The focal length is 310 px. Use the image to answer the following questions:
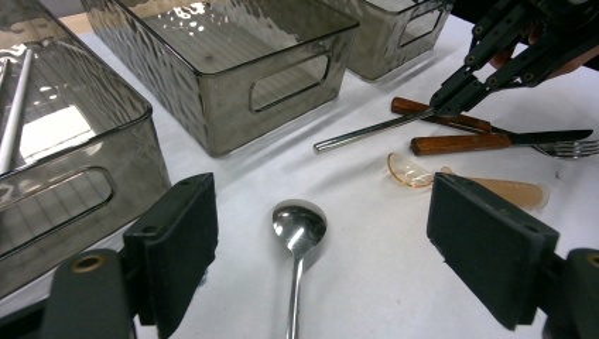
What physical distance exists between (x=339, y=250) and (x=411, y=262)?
49 mm

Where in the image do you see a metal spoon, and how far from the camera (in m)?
[300,233], 0.198 m

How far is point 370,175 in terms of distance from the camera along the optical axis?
9.81 inches

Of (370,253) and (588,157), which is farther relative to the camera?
(588,157)

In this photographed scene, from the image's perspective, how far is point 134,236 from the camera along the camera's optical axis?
0.064m

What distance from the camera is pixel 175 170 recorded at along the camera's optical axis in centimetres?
23.0

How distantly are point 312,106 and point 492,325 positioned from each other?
21.2cm

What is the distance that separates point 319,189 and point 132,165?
0.128 m

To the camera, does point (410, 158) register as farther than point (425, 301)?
Yes

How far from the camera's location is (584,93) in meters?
0.378

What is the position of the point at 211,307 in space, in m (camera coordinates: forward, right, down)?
(0.171, -0.049, 0.078)

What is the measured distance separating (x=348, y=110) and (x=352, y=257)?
6.07 inches

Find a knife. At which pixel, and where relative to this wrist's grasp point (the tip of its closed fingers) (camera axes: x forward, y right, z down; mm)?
(495, 141), offset (170, 172, -32)

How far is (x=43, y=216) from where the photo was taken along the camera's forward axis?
191mm

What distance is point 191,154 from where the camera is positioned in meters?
0.243

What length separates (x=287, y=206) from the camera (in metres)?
0.216

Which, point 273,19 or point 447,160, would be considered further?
point 273,19

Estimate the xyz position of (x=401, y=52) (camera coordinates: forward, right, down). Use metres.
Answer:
(0.345, 0.118, -0.131)

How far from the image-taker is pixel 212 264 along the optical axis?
0.187 meters
